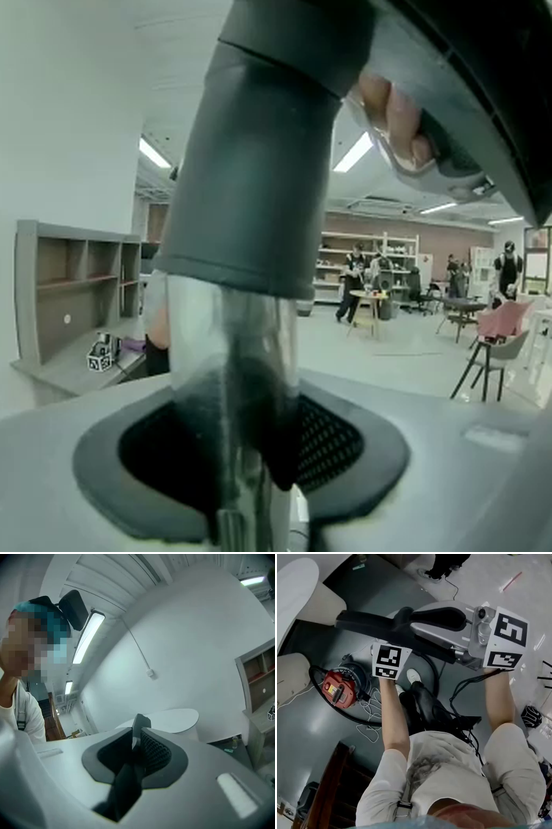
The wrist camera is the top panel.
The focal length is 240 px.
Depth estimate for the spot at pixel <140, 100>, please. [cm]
142.5 centimeters
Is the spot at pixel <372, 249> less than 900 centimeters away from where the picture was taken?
yes
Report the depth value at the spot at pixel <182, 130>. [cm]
263.3 centimeters
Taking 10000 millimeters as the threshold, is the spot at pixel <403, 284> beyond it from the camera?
no
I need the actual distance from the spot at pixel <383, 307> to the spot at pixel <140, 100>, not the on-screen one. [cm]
489.9 centimeters
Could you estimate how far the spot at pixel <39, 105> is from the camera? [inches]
22.2 inches
